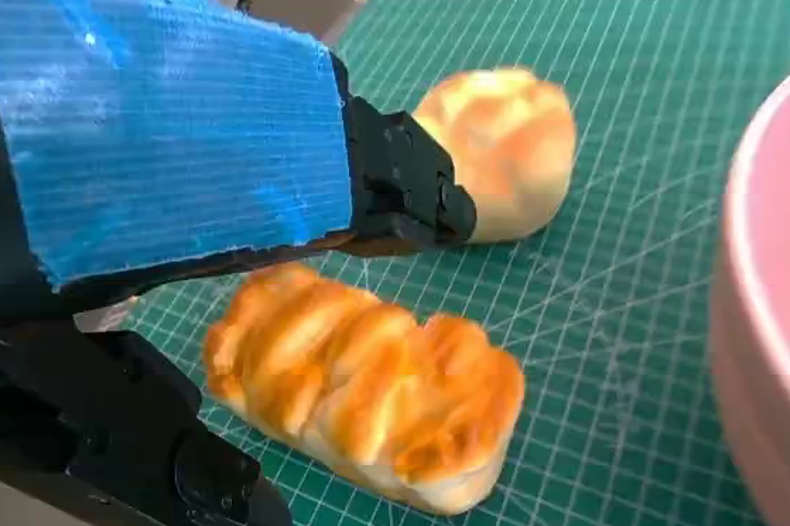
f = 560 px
(1) Suppose the robot wants the pink bowl at pixel x=758, y=304 to leave its view as fast as possible. Should it rotate the camera right or left?
Solution: left
(2) If the pink bowl at pixel x=758, y=304 were slid straight up to the top edge of the photo, would it still be in the left half?
Solution: no
